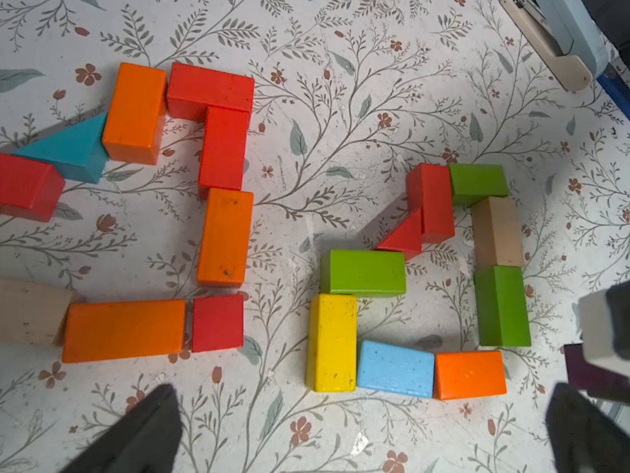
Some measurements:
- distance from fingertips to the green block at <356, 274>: 17.9 cm.
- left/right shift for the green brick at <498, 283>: 11.5 cm right.
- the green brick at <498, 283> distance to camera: 31.8 cm.
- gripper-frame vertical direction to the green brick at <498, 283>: Down.
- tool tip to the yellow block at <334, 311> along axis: 13.5 cm.
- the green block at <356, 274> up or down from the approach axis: Down.
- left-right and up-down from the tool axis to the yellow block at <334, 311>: 1.9 cm left, then 10.1 cm down.
